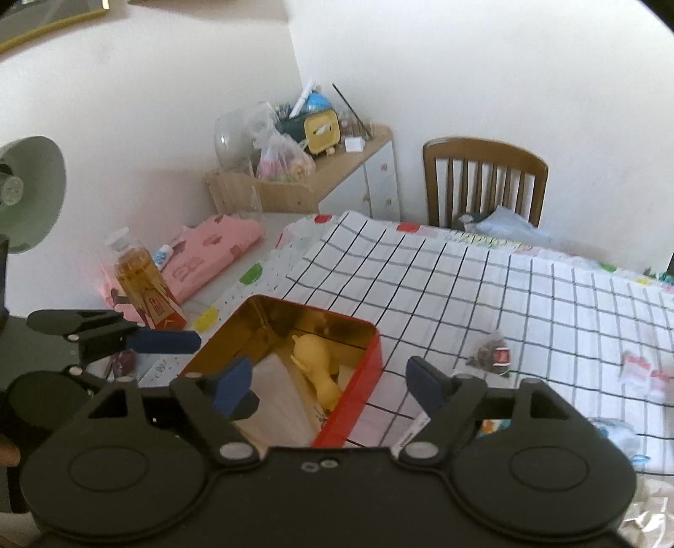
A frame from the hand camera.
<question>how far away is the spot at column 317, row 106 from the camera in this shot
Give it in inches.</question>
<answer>38.8</answer>
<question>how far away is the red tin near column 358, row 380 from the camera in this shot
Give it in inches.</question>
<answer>11.2</answer>
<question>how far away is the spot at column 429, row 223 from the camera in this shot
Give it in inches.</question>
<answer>46.5</answer>
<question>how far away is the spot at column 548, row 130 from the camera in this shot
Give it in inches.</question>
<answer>30.2</answer>
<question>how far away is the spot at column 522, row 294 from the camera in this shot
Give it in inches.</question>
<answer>15.2</answer>
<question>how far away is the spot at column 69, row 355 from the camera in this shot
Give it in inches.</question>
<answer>4.8</answer>
